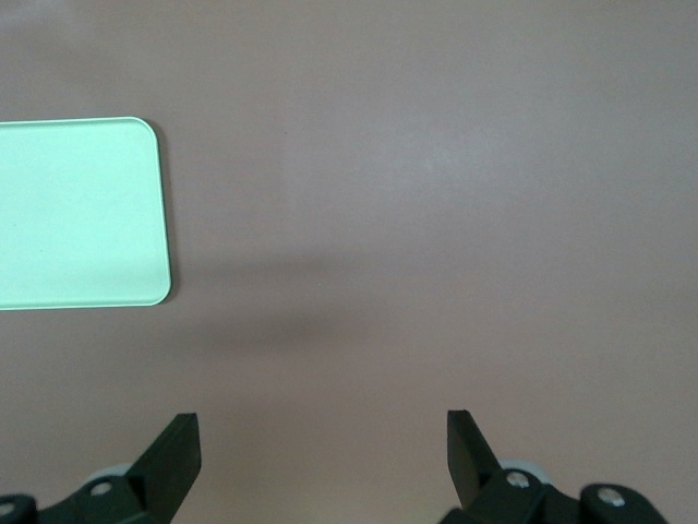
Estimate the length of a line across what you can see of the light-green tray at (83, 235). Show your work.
Actual span ≈ 26.8 cm
Edges: (79, 120), (85, 307)
Span in the image = √((85 − 79)² + (307 − 120)²) = 187 px
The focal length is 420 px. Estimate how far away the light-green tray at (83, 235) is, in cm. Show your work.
Depth = focal length × actual span / span in the image = 420 × 26.8 / 187 = 60.2 cm
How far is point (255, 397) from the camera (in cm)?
64.1
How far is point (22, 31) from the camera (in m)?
0.571
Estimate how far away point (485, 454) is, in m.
0.116
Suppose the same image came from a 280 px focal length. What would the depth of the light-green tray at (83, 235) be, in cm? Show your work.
Depth = focal length × actual span / span in the image = 280 × 26.8 / 187 = 40.1 cm
